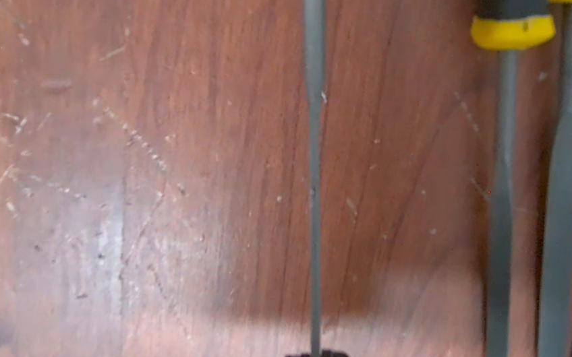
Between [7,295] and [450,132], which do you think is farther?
[7,295]

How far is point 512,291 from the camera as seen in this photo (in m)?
0.111

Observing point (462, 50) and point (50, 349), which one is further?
point (50, 349)

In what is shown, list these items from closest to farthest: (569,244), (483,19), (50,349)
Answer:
(483,19) < (569,244) < (50,349)

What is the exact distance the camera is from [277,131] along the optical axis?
0.336ft

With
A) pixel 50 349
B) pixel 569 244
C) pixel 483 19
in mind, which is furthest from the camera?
pixel 50 349

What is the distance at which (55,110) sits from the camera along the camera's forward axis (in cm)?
10.5

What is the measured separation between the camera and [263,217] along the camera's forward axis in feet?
0.358

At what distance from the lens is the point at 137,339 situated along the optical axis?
12.2cm

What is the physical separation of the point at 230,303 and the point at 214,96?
0.048m

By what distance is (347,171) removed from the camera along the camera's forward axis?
4.11 inches

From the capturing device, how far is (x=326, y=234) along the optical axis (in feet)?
0.359

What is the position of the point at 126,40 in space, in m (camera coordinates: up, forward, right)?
(0.028, 0.099, -0.034)

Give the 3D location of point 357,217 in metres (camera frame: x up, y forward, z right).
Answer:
(-0.008, 0.108, 0.017)

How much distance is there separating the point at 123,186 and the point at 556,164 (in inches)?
3.87

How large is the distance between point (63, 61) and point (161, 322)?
0.205ft

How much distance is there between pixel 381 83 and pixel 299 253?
42 mm

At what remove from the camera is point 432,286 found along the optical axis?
112mm

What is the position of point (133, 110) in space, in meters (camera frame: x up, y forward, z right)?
(0.015, 0.103, -0.034)

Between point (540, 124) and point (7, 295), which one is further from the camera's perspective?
point (7, 295)

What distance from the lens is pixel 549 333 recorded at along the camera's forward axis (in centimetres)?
11.2

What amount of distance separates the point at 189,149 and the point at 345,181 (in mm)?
36
